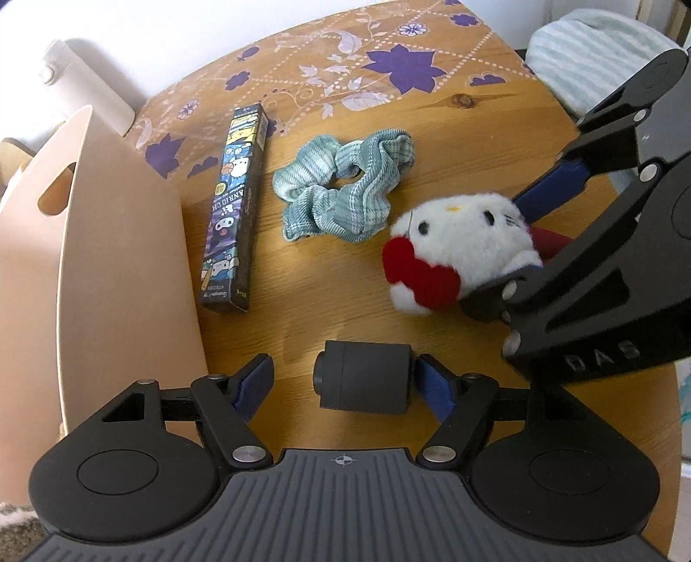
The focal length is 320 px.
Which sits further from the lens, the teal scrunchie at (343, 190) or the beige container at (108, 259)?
the teal scrunchie
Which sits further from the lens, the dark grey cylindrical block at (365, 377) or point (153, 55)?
point (153, 55)
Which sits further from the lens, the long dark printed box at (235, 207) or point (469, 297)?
the long dark printed box at (235, 207)
